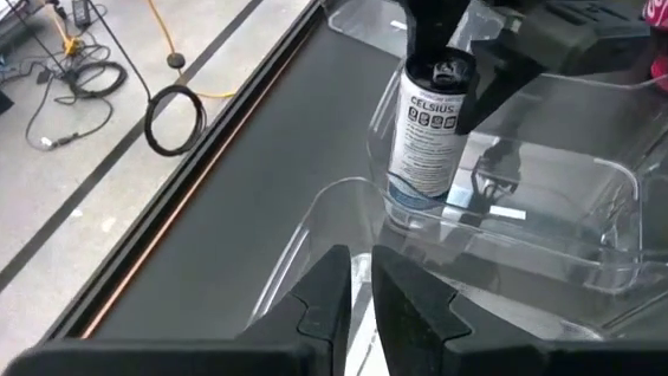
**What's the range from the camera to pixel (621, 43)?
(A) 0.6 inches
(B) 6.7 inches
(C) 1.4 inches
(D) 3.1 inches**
B

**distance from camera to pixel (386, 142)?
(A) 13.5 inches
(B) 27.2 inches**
A

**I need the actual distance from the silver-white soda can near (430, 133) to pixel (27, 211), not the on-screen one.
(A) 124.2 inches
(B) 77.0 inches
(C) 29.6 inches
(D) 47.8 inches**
B

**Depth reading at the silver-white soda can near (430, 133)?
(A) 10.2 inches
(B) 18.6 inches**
A

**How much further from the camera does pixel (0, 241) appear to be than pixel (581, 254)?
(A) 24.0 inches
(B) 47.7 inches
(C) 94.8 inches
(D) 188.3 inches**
B

